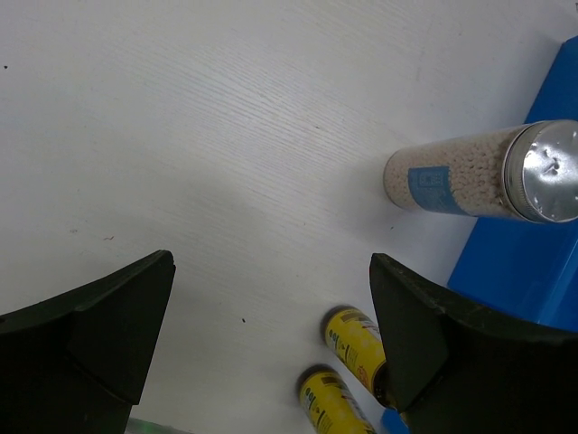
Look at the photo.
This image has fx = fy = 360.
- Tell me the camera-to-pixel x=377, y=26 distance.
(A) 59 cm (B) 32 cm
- (B)
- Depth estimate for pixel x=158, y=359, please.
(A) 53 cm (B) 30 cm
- (B)
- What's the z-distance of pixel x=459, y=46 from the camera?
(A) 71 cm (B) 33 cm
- (B)
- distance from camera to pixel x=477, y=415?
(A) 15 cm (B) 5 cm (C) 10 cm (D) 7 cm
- (D)
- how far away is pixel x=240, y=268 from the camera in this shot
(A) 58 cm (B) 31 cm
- (B)
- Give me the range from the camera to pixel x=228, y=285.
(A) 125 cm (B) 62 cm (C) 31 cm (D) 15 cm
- (C)
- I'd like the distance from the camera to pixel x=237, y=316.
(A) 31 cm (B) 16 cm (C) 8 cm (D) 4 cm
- (A)
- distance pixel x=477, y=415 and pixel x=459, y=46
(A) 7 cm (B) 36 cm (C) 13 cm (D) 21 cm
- (B)
